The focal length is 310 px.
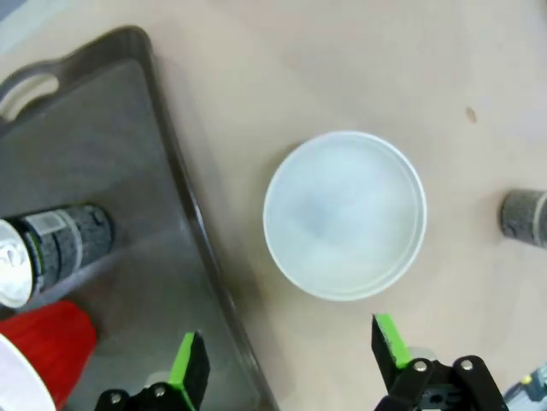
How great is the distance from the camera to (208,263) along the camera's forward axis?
244 mm

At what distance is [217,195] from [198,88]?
88mm

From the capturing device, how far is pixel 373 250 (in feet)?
0.792

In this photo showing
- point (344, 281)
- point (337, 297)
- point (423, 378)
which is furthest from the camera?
point (344, 281)

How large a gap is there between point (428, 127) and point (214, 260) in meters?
0.213

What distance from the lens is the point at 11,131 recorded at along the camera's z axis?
0.226m

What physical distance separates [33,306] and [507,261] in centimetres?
50.0

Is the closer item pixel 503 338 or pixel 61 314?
pixel 61 314

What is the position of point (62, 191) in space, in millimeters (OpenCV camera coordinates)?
(-189, -17, 235)

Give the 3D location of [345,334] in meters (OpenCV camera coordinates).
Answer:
(0.065, 0.111, 0.259)

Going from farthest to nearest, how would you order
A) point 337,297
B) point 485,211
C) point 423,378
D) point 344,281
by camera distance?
point 485,211, point 344,281, point 337,297, point 423,378

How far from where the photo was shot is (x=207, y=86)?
23.2 centimetres

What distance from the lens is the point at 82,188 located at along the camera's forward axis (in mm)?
235

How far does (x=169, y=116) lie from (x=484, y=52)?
1.001 feet

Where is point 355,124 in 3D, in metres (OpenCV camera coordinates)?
(0.067, -0.069, 0.238)

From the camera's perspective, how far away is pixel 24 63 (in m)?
0.221

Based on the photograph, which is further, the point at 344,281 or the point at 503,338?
the point at 503,338

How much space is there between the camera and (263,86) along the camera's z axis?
23.3 cm

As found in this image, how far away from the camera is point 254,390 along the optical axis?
262 mm

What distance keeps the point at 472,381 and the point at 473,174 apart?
22.9 cm

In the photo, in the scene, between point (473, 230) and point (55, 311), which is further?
point (473, 230)

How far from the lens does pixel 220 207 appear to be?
244mm

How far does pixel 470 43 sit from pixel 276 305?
31.0 centimetres
